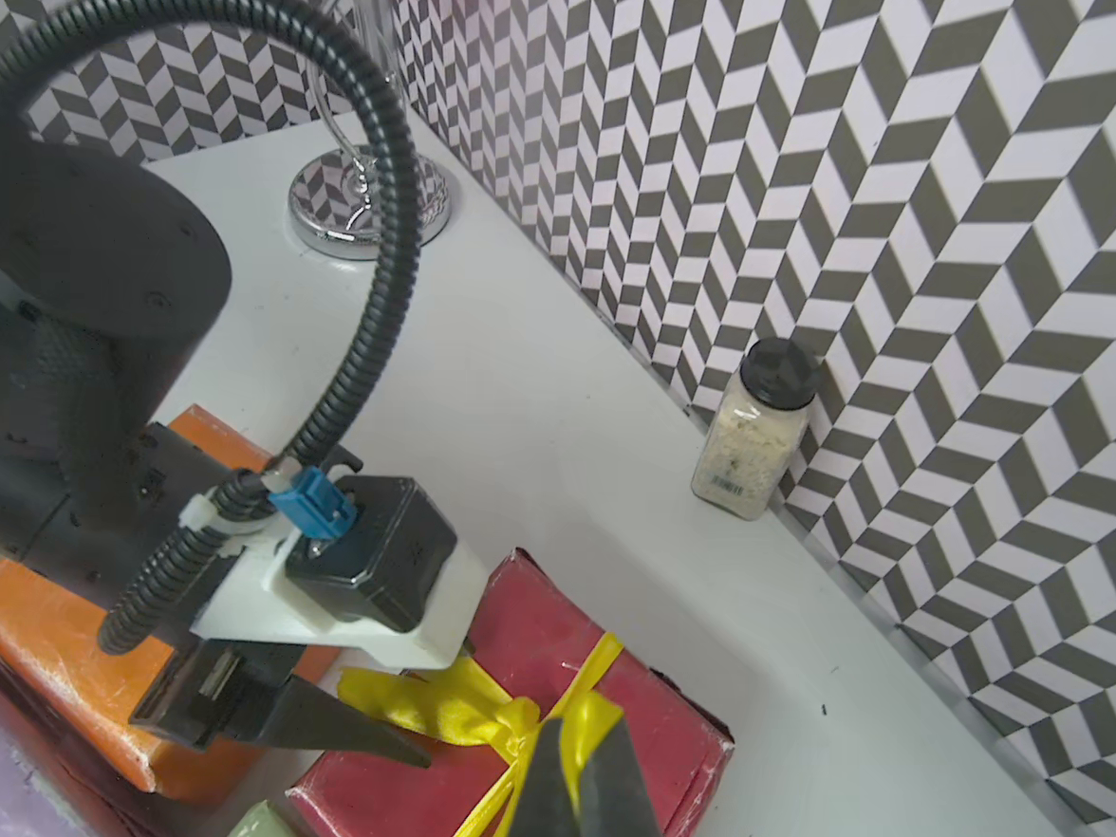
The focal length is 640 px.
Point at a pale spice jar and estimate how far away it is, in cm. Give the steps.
Position in the image: (757, 423)
Opposite edges: (724, 508), (791, 342)
Span in the image = √((791 − 724)² + (508 − 342)²) = 179 px
Actual span ≈ 11.6 cm
Depth = focal length × actual span / span in the image = 640 × 11.6 / 179 = 41.5 cm
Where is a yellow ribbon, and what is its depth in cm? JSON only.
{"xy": [454, 704], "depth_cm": 27.1}
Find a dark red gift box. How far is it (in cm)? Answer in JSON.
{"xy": [384, 810], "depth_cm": 25.3}
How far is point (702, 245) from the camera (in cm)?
43.6
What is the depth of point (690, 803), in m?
0.27
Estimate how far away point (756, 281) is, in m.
0.41
